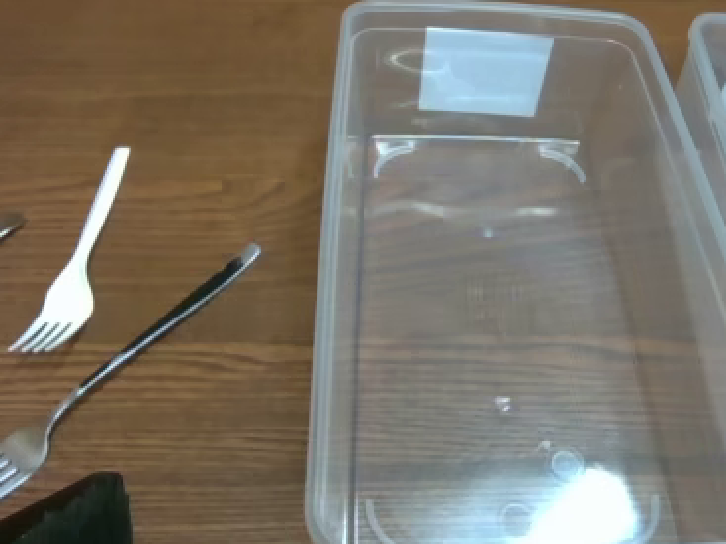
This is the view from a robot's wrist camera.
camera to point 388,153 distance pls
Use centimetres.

44.6 centimetres

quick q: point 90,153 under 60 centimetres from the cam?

Yes

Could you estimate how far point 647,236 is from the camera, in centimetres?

40.1 centimetres

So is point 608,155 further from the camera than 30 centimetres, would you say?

Yes

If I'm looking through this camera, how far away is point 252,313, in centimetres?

37.3 centimetres

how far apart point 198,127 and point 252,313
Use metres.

0.163 metres

